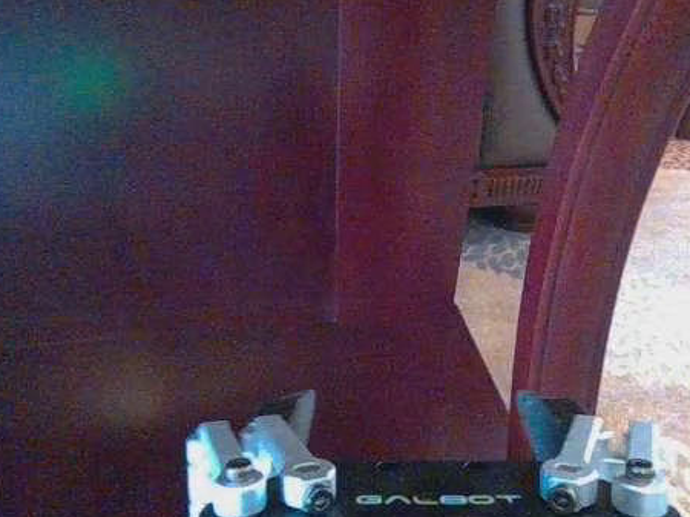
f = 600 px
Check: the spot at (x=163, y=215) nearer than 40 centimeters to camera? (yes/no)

No.

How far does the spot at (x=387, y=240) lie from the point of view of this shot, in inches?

Approx. 32.1 inches.

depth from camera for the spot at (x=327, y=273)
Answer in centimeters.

Approx. 82.5 centimeters.

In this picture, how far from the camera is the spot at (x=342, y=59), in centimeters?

Approx. 68.3 centimeters.

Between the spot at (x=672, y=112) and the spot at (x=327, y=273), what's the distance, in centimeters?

Approx. 53.1 centimeters.

